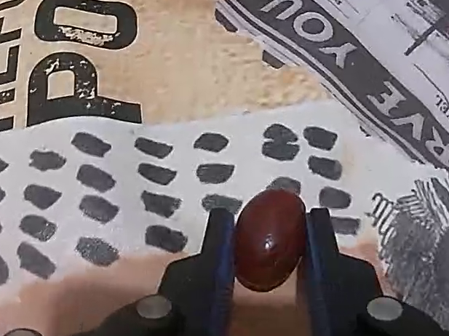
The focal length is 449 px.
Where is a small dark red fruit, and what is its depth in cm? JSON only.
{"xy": [269, 248], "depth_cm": 11.0}
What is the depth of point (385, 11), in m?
0.194
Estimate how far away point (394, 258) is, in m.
0.127
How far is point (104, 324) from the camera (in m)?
0.071
